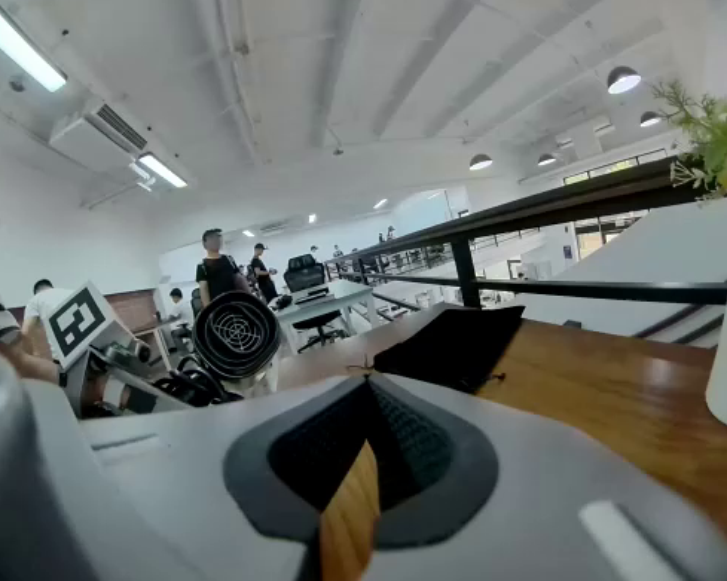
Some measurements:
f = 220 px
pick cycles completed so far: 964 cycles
- How far from the camera would you say the spot at pixel (307, 98) is?
- ~2.91 meters
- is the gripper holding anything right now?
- no, nothing
- Let me know whether the bag near (455, 342) is farther from the camera than 0.99 meters. Reply YES or NO.
- NO
- Of the spot at pixel (312, 364) and the spot at pixel (351, 128), which sits deeper in the scene?
- the spot at pixel (351, 128)
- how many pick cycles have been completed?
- 964 cycles have been completed so far.
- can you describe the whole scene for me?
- it's a bright, white-walled office on an upper level, with a dark railing running along the right side. a wooden surface with a black pouch-like item on it is up close, and there are desks, an office chair and several people further back. some leafy greenery pokes in at the right edge.
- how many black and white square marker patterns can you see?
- there's one, on the left side.
